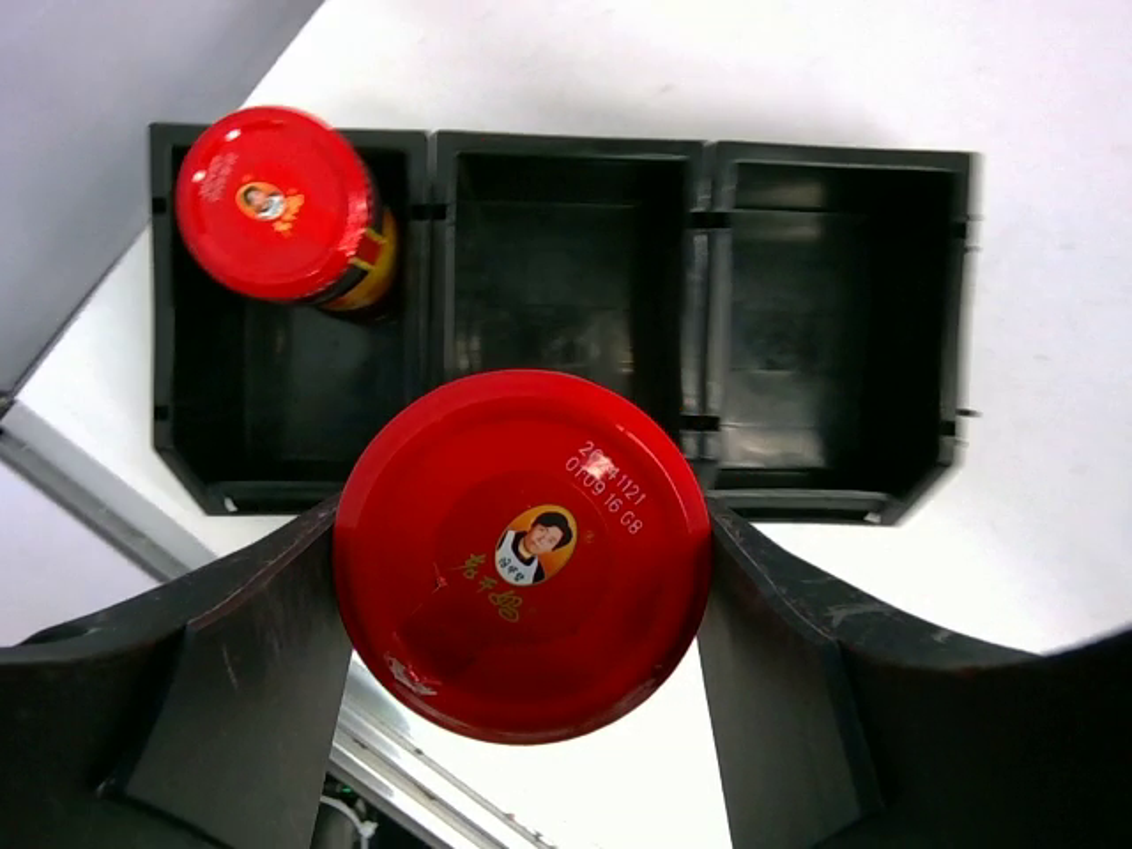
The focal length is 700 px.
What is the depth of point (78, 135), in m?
0.34
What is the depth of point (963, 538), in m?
0.40
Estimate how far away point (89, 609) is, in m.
0.38
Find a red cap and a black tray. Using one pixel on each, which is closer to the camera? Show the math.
Red cap: pixel (524, 529), depth ≈ 11.9 cm
Black tray: pixel (273, 397), depth ≈ 37.4 cm
Compare the depths: 11.9 < 37.4
Closer: red cap
